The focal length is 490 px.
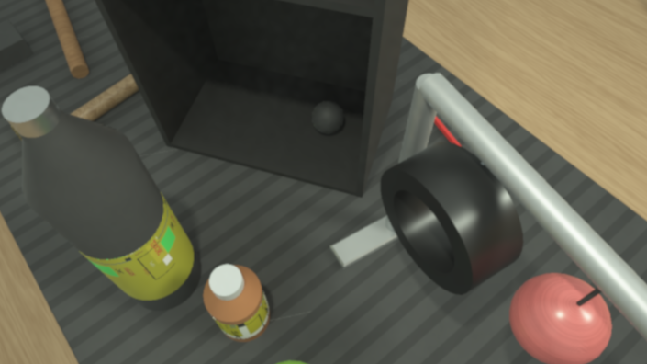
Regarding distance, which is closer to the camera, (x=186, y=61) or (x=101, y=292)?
(x=101, y=292)

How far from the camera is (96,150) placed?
0.35 meters

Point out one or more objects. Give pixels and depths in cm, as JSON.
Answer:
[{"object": "ball", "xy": [560, 320], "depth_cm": 34.3}, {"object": "bottle", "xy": [102, 200], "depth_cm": 35.4}]

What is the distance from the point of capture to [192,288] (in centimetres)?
55.4

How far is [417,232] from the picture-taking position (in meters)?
0.44

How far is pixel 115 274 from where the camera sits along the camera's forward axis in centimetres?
45.0

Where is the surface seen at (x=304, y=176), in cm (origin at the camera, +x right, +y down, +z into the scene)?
(-2.5, -0.6, 63.1)

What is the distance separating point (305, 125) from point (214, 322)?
0.28 meters

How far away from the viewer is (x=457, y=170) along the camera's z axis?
365mm

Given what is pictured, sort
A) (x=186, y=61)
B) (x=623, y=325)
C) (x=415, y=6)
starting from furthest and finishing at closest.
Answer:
(x=415, y=6), (x=186, y=61), (x=623, y=325)

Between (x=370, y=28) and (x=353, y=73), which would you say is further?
(x=353, y=73)

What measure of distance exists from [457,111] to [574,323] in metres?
0.16

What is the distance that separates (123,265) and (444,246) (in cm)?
28.5

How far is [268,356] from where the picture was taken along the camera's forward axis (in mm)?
527

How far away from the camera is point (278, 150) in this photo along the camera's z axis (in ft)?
2.14

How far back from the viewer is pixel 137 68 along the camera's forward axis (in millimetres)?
540

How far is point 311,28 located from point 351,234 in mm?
268

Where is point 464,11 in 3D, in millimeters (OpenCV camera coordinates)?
(530, -640, 1876)
